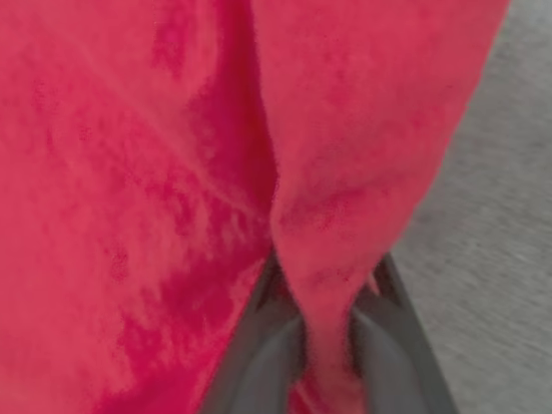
> From this vantage point, how far off is the surface at (x=517, y=200) in centimeters?
11.5 cm
> Depth of the surface at (x=511, y=256) from the viewer in centimeters?
11.9 cm
> quick q: the surface at (x=428, y=234) under 20 cm from the cam?
yes
